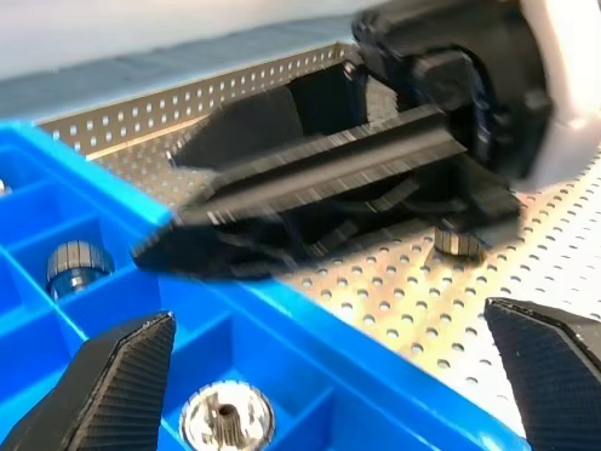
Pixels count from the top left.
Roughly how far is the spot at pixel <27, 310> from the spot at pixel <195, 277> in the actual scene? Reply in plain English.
The distance of the spot at pixel <27, 310> from the spot at pixel <195, 277> is about 155 millimeters.
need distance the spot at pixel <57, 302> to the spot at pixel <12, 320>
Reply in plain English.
A string stretched from the spot at pixel <57, 302> to the spot at pixel <12, 320> would measure 55 millimeters.
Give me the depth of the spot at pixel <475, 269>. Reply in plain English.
Seen from the camera, the spot at pixel <475, 269> lies at a depth of 308 millimeters.
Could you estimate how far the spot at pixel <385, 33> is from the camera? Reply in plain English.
The distance from the camera to the spot at pixel <385, 33> is 124 millimeters.
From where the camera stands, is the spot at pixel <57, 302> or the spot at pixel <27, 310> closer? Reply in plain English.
Out of the spot at pixel <57, 302> and the spot at pixel <27, 310>, closest to the camera is the spot at pixel <57, 302>.
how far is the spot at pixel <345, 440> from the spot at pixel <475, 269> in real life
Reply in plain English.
The distance of the spot at pixel <475, 269> from the spot at pixel <345, 440> is about 168 millimeters.
